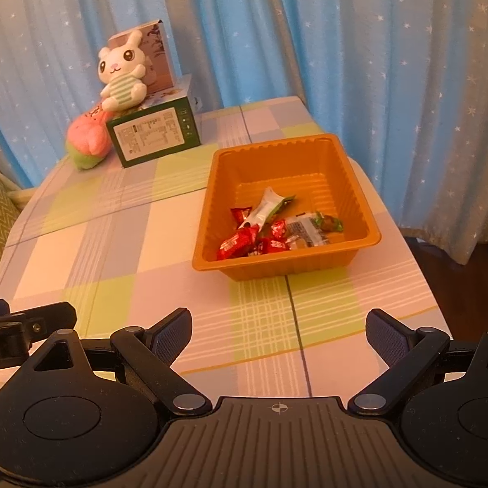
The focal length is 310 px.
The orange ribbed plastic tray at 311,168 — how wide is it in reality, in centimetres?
21.1 centimetres

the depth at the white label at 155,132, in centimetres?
62.8 centimetres

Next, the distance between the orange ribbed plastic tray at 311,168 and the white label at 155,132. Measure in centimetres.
36.7 centimetres

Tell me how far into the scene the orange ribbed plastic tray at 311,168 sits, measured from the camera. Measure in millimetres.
532 millimetres

